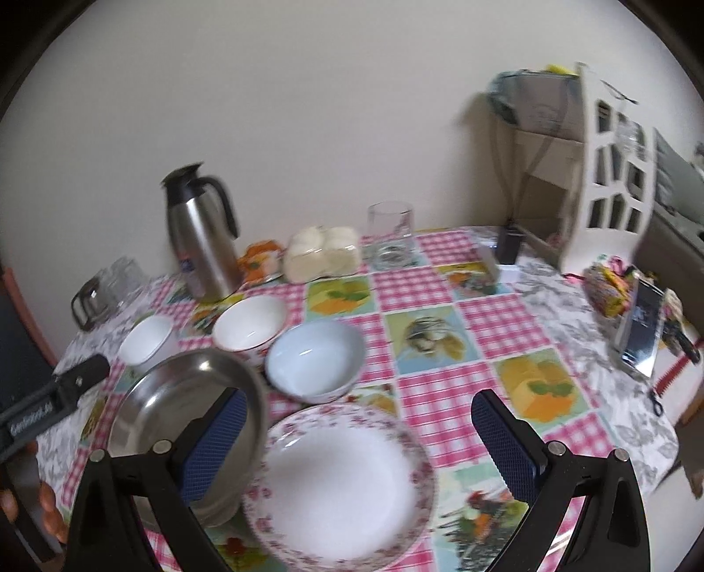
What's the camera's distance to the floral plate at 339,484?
8.7 inches

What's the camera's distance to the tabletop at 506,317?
14.9 inches

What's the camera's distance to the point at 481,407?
3.7 inches

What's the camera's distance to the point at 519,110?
16.3 inches

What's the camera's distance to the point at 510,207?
25.7 inches

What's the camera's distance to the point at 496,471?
8.3 inches

